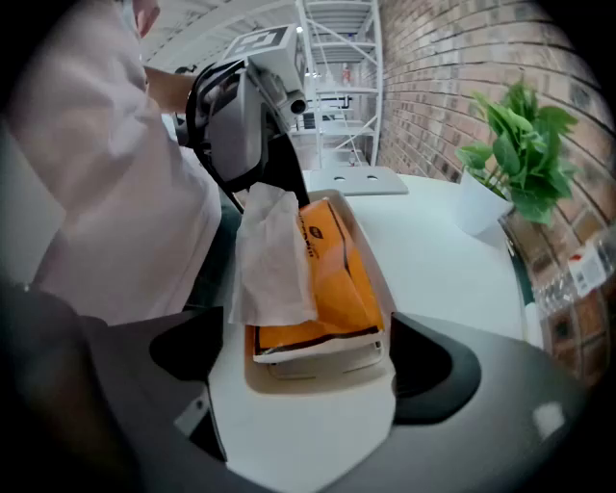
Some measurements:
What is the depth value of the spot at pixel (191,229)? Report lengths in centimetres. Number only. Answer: 14.0
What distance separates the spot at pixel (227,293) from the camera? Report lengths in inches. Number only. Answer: 7.1
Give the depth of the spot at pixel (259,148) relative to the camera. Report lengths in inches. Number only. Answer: 2.7
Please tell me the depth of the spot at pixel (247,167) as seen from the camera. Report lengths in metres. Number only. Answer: 0.065
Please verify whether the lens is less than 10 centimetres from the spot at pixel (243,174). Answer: Yes.
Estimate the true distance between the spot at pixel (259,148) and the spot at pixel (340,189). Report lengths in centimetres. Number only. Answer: 22.6
